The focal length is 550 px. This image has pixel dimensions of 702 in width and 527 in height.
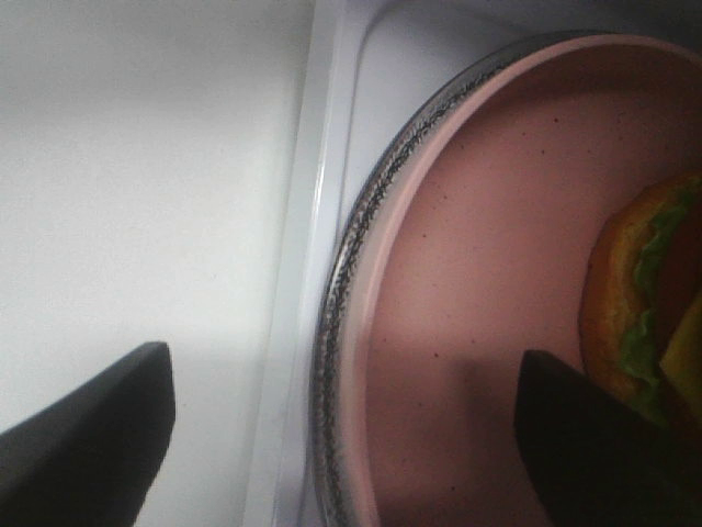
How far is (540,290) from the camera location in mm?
184

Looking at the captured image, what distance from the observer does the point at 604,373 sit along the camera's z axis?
176 millimetres

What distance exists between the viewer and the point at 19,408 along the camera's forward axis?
177mm

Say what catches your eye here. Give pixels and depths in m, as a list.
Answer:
- burger (646, 295): 0.169 m
- pink plate (471, 276): 0.175 m

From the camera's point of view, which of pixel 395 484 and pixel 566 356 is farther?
pixel 566 356

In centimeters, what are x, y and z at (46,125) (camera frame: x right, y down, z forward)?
(-10.2, -3.9, 18.5)

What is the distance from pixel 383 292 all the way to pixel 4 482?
0.107 metres

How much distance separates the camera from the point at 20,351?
178 mm

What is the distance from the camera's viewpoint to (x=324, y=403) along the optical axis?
14.9 centimetres

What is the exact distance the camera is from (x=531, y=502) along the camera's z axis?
17.4 cm

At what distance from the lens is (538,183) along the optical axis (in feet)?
0.612

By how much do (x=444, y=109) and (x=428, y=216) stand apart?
0.032 m

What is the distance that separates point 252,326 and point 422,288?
7.0cm

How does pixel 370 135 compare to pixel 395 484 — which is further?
pixel 370 135

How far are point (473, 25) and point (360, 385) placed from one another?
0.470 feet

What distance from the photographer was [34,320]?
7.09 inches

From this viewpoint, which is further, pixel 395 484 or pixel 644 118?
pixel 644 118

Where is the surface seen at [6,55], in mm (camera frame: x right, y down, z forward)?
(-113, -62, 182)
